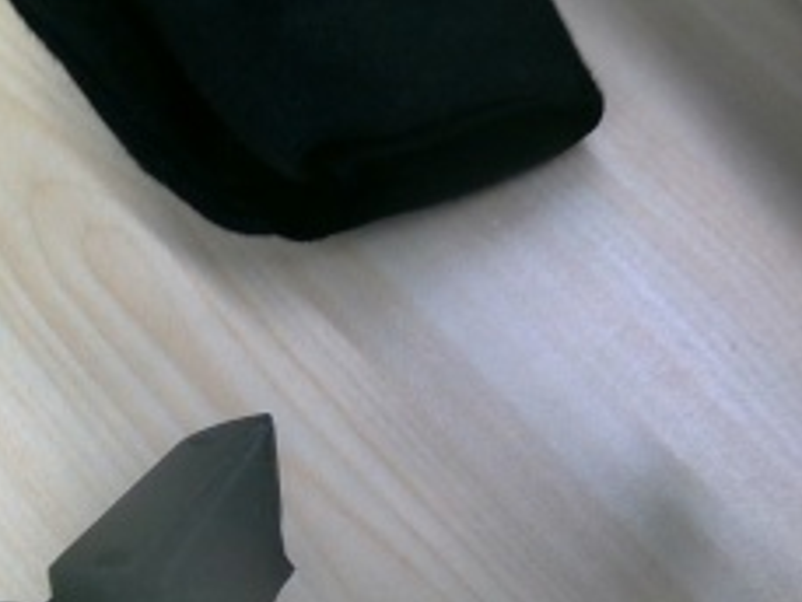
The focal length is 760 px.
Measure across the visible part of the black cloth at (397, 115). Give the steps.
Physical size ≈ 8.1 cm
Endpoints: (99, 115), (600, 115)
Size in pixels = 600 − 99 = 501 px
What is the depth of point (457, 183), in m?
0.13
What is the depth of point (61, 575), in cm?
6.5
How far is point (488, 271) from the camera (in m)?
0.14
